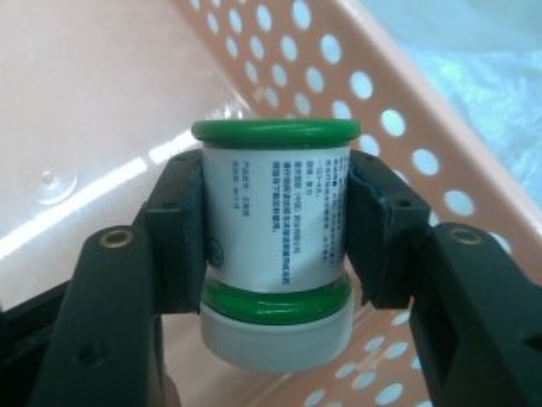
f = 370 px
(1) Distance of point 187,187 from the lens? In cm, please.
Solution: 8.5
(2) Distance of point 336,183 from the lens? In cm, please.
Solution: 9.1
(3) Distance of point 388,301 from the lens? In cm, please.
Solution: 8.3
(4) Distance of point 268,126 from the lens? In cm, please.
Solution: 8.2
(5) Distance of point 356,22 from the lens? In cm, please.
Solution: 10.2
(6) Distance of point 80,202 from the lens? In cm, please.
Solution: 15.4
